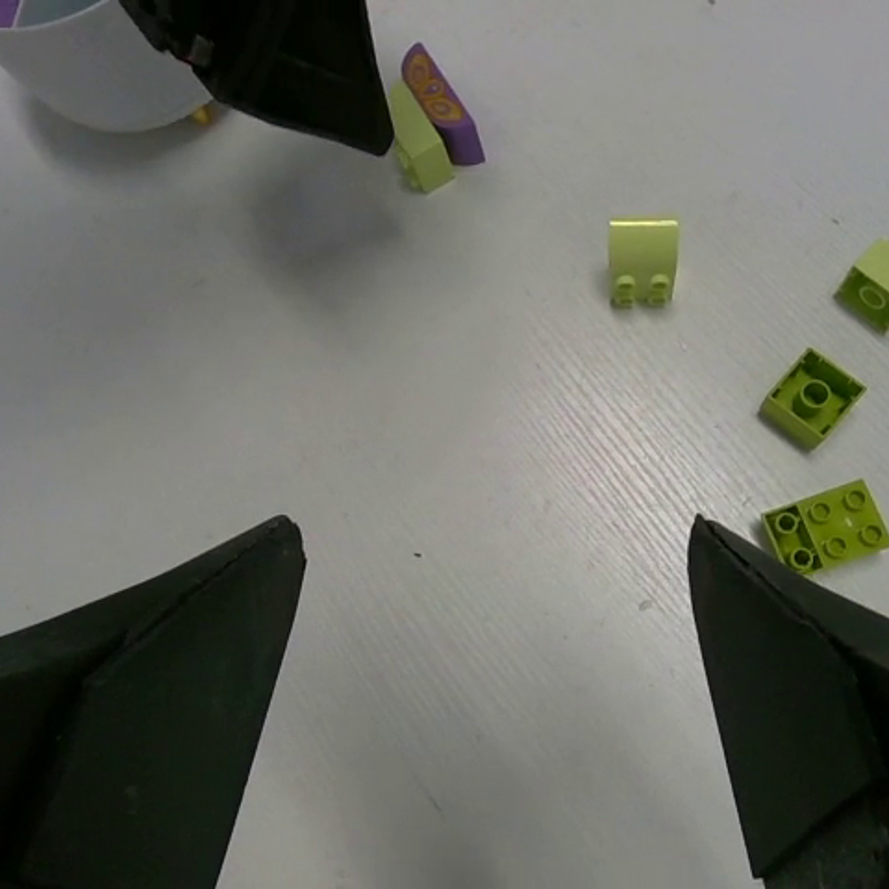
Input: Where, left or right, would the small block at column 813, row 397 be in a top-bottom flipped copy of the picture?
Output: Right
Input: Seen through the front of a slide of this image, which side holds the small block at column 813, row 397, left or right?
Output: Right
